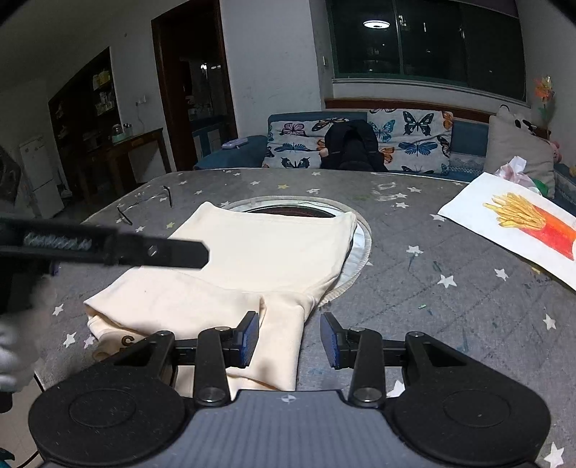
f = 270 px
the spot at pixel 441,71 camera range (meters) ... 1.83
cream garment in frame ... Yes.
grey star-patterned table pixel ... 450,313
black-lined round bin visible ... No.
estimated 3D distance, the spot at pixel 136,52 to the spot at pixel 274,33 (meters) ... 1.67
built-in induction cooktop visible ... No.
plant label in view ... No.
